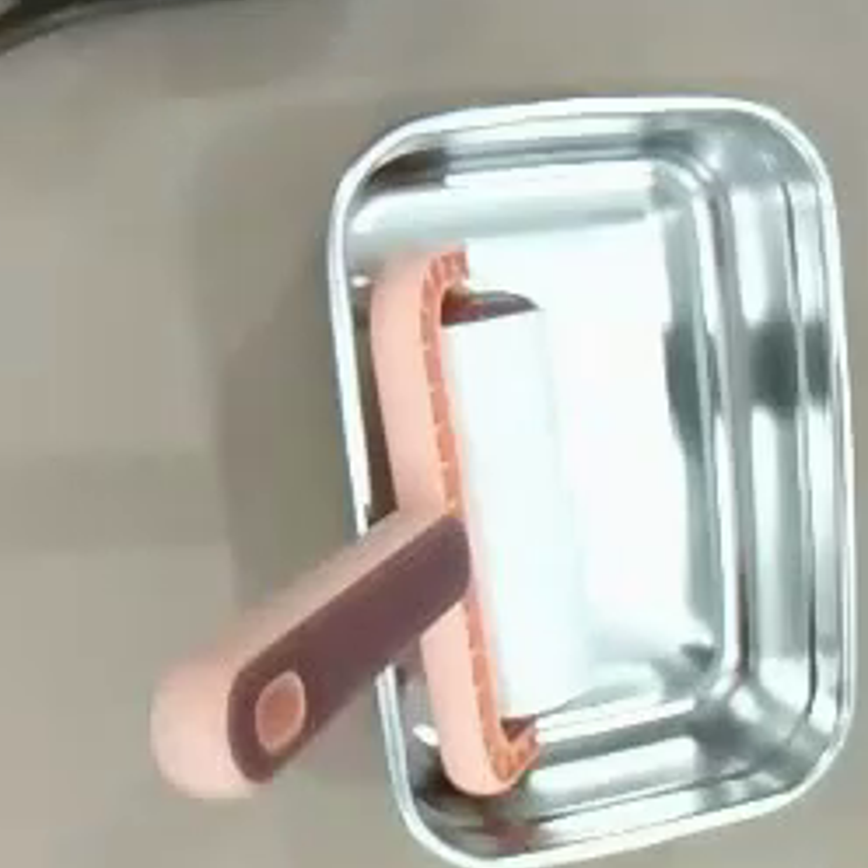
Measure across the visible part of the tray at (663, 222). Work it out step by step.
Real size ≈ 18.7 cm
Edges: (567, 104), (641, 846)
Size in pixels = sqrt((641 - 567)^2 + (846 - 104)^2) = 746 px
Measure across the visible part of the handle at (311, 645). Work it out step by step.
Real size ≈ 2.3 cm
Edges: (276, 596), (349, 699)
Size in pixels = sqrt((349 - 276)^2 + (699 - 596)^2) = 126 px
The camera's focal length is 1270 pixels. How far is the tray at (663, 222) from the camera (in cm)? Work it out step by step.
Distance from the camera = focal length * real size / size in pixels = 1270 * 18.7 / 746 = 31.8 cm
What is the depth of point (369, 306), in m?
0.29
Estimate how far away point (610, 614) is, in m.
0.37
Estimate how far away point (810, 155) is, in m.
0.29
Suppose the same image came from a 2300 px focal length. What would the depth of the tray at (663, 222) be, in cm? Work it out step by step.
Distance from the camera = focal length * real size / size in pixels = 2300 * 18.7 / 746 = 57.7 cm
